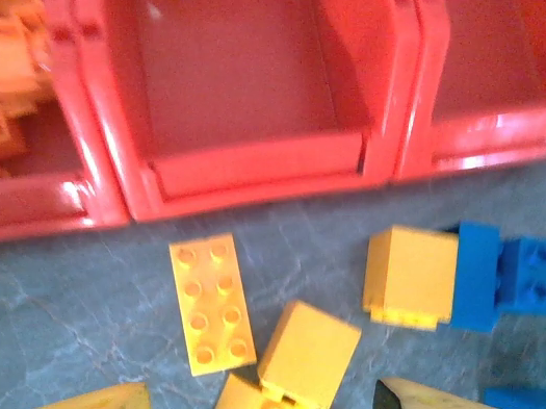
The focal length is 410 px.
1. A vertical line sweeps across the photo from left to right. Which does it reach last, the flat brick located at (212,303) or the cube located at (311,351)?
the cube
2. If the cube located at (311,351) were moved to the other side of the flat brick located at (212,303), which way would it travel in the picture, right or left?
left
